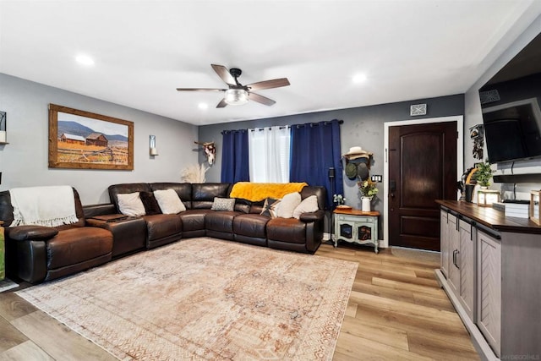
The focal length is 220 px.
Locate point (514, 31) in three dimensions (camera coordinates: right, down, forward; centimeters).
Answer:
(210, -128, 191)

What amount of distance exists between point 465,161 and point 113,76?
201 inches

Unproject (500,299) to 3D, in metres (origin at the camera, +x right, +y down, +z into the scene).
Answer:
(1.36, 0.70, 1.31)

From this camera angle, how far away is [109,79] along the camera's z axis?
9.79ft

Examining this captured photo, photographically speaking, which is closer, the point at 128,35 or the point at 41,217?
the point at 128,35

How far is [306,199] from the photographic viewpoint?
3.88 metres

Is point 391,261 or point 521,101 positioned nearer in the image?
point 521,101

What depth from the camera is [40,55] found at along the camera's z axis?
238 cm

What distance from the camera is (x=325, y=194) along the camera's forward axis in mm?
4129

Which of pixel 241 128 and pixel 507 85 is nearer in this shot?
pixel 507 85

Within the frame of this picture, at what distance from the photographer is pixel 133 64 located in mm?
2564

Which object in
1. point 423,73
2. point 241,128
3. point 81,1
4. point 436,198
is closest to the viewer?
point 81,1

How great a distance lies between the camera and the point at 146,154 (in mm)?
4559

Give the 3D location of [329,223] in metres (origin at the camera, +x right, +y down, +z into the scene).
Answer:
(1.12, 0.82, 4.23)

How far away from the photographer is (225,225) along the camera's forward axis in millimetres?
4020

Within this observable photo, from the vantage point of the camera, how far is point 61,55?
93.4 inches

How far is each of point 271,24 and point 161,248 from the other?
11.2 ft

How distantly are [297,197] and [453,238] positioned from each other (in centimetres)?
228

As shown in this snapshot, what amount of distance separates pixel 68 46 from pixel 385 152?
4410 mm

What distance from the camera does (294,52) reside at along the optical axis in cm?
228

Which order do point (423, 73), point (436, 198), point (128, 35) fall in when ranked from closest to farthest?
point (128, 35) < point (423, 73) < point (436, 198)

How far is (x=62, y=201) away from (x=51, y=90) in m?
1.64

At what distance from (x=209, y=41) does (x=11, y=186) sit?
322cm
